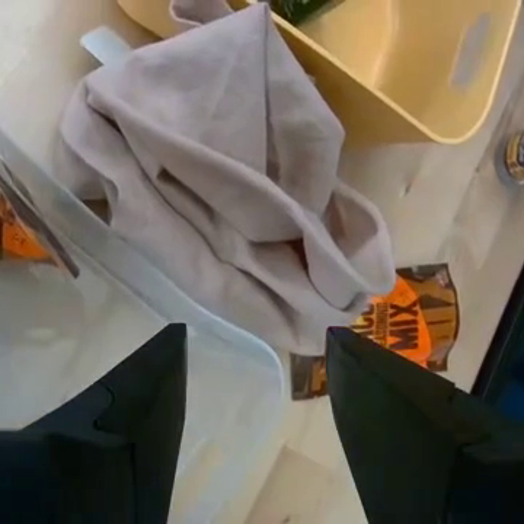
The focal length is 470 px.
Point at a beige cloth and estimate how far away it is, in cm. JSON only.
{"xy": [203, 131], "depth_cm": 18.9}
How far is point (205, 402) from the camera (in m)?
0.27
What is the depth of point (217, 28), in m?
0.17
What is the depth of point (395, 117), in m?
0.22
